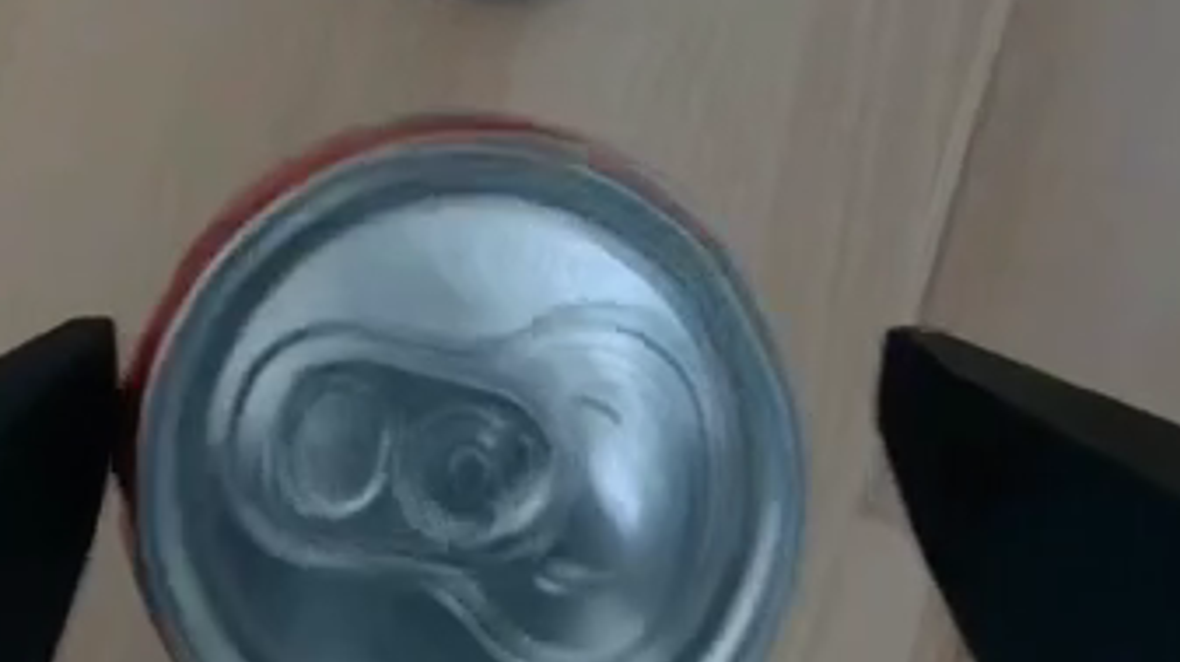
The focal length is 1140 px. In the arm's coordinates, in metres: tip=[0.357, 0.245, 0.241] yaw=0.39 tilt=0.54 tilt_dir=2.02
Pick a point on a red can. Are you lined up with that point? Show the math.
Red can: pixel (474, 467)
Going straight down, the gripper lands at: (533, 388)
Offset right in the image: about -0.006 m
Offset up in the image: about -0.006 m
Image right, in the arm's axes = (cos(yaw), sin(yaw)) = (cos(0.39), sin(0.39)) = (0.925, 0.380)
Image up, in the arm's axes = (-sin(yaw), cos(yaw)) = (-0.380, 0.925)
Move = offset right * image right + offset up * image up = -0.006 * (0.925, 0.380) + (-0.006) * (-0.380, 0.925) = (-0.003, -0.008) m
Goal = tip + move = (0.357, 0.245) + (-0.003, -0.008) = (0.354, 0.237) m
Length of the move = sqrt((-0.003)^2 + (-0.008)^2) = 0.009 m
Lined up (within 0.02 m)? 0.009 < 0.02, so yes
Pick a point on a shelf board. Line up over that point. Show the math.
Shelf board: pixel (880, 5)
Going straight down, the gripper lands at: (533, 388)
Offset right in the image: about 0.075 m
Offset up in the image: about 0.076 m
Image right, in the arm's axes = (cos(yaw), sin(yaw)) = (cos(0.39), sin(0.39)) = (0.925, 0.380)
Image up, in the arm's axes = (-sin(yaw), cos(yaw)) = (-0.380, 0.925)
Move = offset right * image right + offset up * image up = 0.075 * (0.925, 0.380) + 0.076 * (-0.380, 0.925) = (0.040, 0.099) m
Goal = tip + move = (0.357, 0.245) + (0.040, 0.099) = (0.397, 0.344) m
Length of the move = sqrt(0.040^2 + 0.099^2) = 0.107 m
Lined up to begin with (within 0.02 m)? 0.107 >= 0.02, so no
